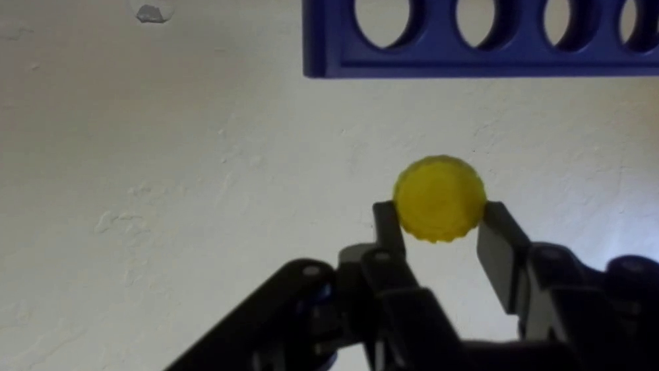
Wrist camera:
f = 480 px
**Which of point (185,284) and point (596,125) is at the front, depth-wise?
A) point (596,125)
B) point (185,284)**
B

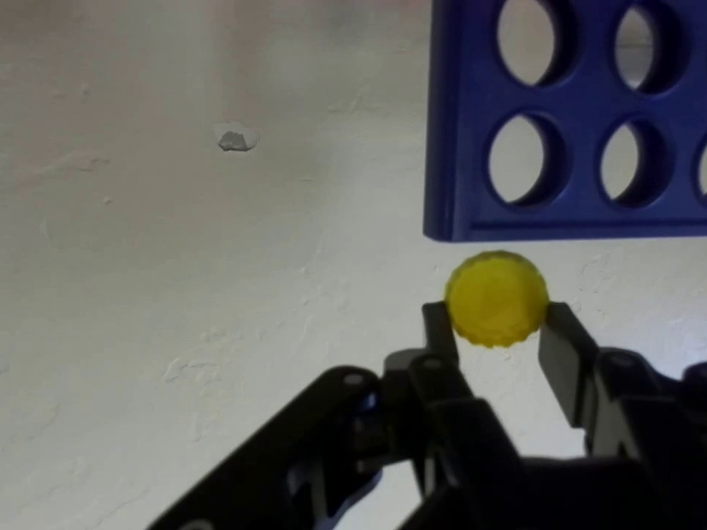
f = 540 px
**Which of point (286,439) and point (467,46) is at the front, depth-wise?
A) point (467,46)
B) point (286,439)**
B

